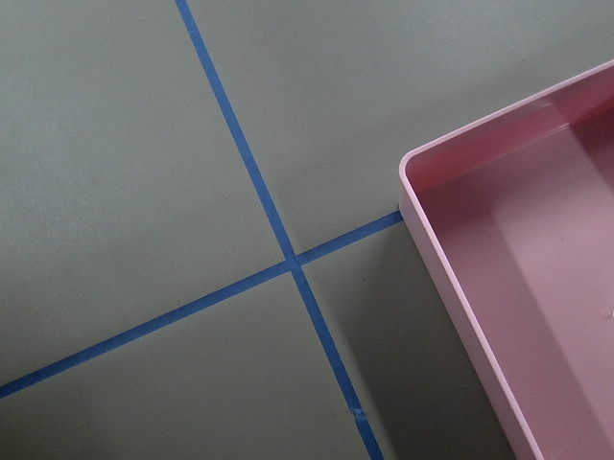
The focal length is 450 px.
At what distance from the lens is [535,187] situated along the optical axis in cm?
38.0

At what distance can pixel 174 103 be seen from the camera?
16.77 inches

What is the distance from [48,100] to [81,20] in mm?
89

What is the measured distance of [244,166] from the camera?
41.0 centimetres

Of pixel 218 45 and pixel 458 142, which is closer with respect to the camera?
pixel 458 142

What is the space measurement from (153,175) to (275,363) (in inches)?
8.08

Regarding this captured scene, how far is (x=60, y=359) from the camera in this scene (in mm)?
397

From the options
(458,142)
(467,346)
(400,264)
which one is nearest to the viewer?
(458,142)

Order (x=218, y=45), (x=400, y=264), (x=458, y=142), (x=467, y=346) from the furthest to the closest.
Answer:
(x=218, y=45) → (x=400, y=264) → (x=467, y=346) → (x=458, y=142)

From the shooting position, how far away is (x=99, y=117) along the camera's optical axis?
0.431m

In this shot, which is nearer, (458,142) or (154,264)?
(458,142)

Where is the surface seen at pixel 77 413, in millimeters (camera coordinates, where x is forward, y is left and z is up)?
(388, 201, -158)

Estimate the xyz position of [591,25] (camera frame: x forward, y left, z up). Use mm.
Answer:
(401, -257, 188)

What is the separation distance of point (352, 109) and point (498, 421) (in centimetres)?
29.1

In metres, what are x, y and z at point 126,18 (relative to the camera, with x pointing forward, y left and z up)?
(0.445, 0.181, 0.214)

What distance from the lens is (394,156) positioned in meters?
0.398

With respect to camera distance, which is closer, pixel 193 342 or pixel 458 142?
pixel 458 142

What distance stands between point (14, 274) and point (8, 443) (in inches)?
5.87

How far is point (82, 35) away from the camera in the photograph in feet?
1.467

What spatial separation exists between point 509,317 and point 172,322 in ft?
0.939

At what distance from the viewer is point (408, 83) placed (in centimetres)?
40.8

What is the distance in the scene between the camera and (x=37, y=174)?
0.428 metres

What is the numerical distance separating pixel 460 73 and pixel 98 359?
41.4 cm
